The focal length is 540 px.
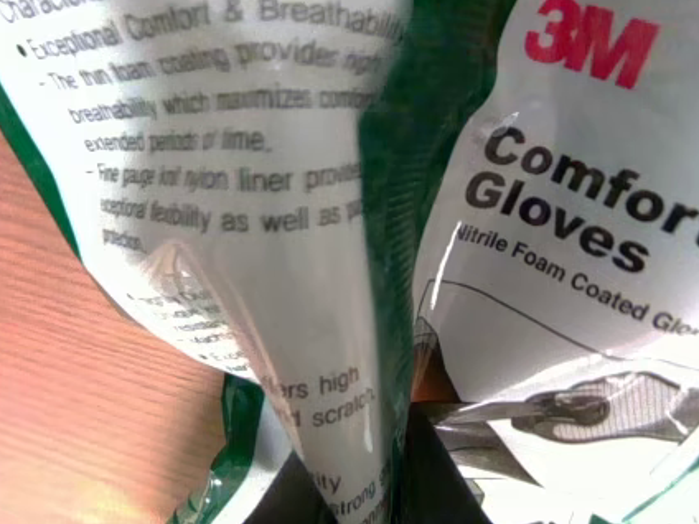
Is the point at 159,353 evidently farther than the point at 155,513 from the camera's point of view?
No

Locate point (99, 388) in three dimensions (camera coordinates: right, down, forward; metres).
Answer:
(-0.073, 0.037, 0.160)

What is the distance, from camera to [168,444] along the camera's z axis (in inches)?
6.67

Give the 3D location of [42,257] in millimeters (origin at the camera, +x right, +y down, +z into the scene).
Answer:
(-76, -1, 133)

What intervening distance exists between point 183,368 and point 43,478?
0.328 feet

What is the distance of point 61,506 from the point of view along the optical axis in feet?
0.690

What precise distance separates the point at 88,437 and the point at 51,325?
0.050 meters

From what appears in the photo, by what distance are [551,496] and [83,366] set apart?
132 millimetres

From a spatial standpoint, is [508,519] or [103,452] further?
[103,452]

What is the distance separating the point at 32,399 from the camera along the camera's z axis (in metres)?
0.171

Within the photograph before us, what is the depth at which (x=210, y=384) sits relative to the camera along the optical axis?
14.8 cm

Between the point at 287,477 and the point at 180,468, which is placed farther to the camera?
the point at 180,468

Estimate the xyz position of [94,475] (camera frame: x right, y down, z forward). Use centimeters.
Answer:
(-8.9, 7.5, 19.1)

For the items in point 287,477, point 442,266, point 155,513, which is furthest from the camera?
point 155,513

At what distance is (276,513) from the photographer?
0.061 m

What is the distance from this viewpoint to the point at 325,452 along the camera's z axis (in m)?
0.068

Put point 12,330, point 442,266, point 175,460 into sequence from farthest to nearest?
point 175,460
point 12,330
point 442,266

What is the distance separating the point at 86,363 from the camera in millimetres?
155

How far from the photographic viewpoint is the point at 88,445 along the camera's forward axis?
0.180m

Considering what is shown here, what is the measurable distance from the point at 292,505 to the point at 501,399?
6.7 cm

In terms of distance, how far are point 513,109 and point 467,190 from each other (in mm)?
16

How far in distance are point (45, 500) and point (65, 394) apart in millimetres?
74

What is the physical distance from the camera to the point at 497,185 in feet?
0.309
